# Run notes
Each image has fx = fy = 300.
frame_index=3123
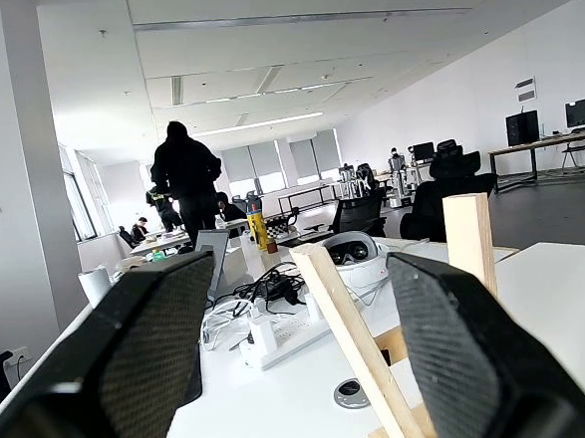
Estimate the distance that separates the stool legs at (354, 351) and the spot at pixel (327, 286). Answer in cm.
~6.0 centimetres.
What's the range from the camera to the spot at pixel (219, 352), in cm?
~59.6 centimetres.
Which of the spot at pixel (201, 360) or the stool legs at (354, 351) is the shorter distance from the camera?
The stool legs at (354, 351).
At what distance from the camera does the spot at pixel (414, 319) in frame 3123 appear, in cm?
~7.7 centimetres.
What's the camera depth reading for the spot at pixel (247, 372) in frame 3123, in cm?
~49.7 centimetres.
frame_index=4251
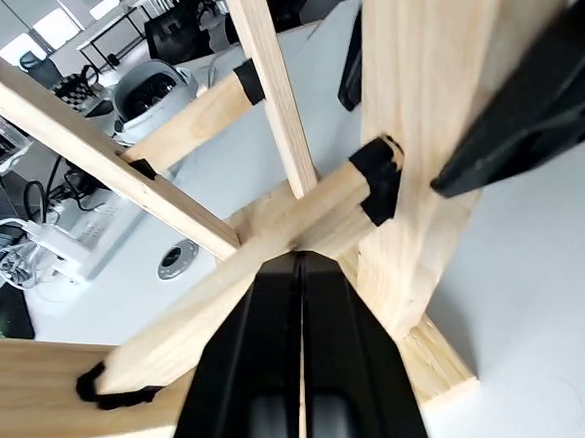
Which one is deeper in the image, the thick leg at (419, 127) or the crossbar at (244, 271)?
The crossbar.
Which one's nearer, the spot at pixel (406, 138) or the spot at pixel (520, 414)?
The spot at pixel (406, 138).
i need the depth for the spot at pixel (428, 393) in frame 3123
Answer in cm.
~7.1 centimetres.
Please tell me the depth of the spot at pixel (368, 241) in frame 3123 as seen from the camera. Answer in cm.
~87.8 centimetres.
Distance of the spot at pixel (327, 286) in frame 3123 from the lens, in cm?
~22.1 centimetres.
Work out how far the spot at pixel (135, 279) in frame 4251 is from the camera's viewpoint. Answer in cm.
~38.0 centimetres.
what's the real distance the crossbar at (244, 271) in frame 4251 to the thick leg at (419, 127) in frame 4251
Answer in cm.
~7.1 centimetres.
